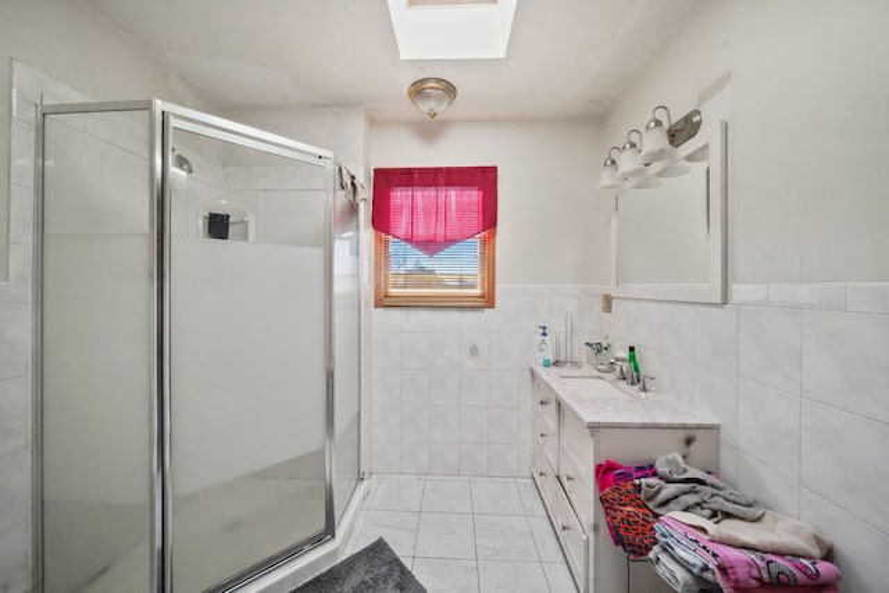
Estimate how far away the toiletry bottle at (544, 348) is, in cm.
211.5
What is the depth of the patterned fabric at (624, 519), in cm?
96.5
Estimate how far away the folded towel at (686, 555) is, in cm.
80.2
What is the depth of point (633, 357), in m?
1.682
